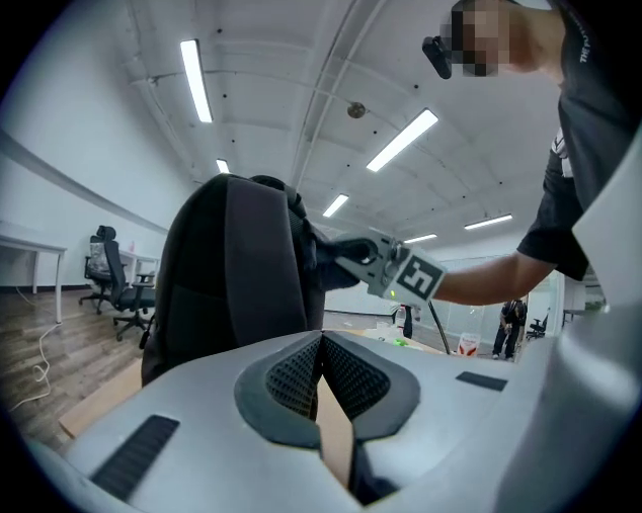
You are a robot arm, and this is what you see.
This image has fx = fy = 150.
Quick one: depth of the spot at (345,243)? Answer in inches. 10.4 in
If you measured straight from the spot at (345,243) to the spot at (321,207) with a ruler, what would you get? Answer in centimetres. 502.7 cm
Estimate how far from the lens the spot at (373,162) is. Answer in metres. 1.981 m
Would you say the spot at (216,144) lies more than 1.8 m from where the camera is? yes
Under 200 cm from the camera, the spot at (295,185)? no
